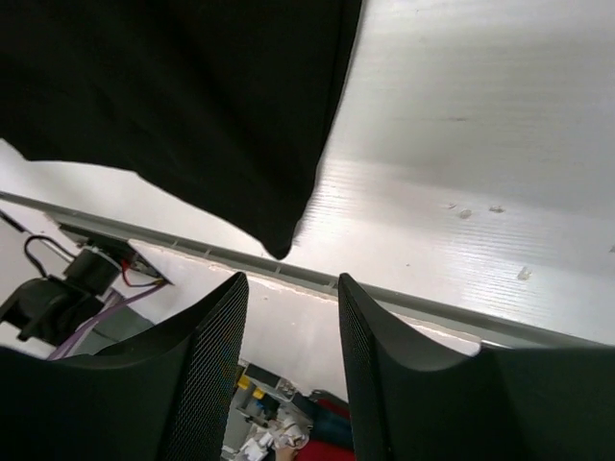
Looking at the cloth @ (173, 95) and the rail @ (404, 298), the camera sits closer to the cloth.
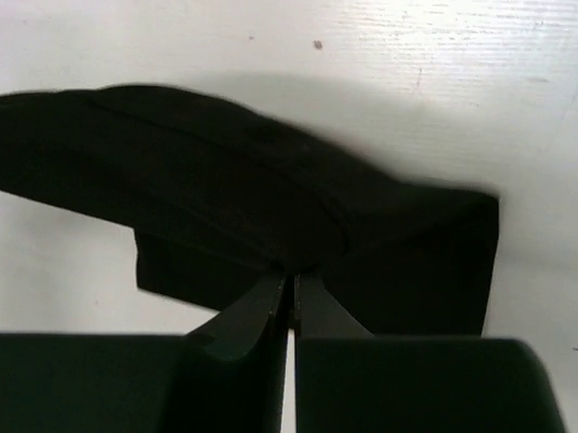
Looking at point (99, 161) and point (166, 367), the camera sits closer to point (166, 367).
